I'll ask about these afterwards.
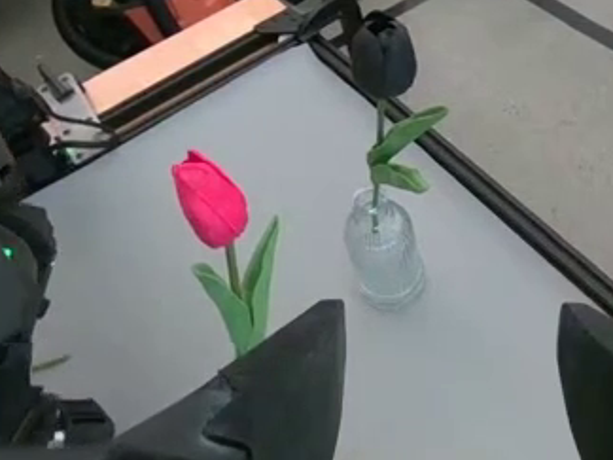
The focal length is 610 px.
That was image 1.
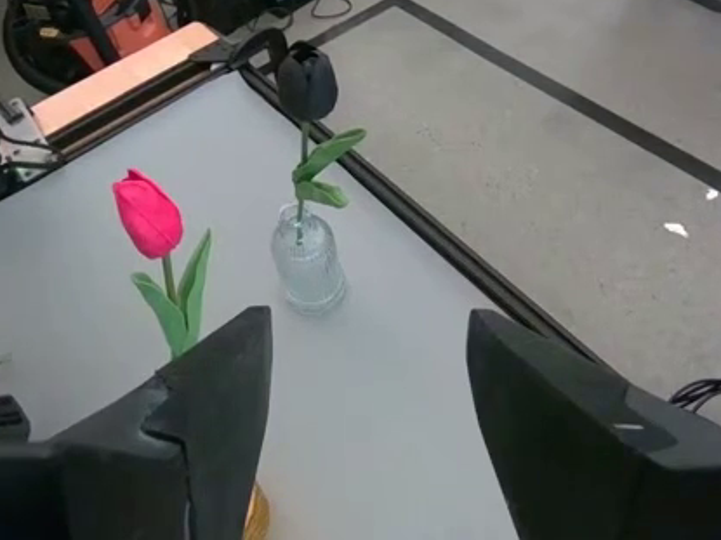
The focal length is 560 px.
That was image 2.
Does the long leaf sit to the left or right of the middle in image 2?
left
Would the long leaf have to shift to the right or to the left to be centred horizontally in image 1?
left
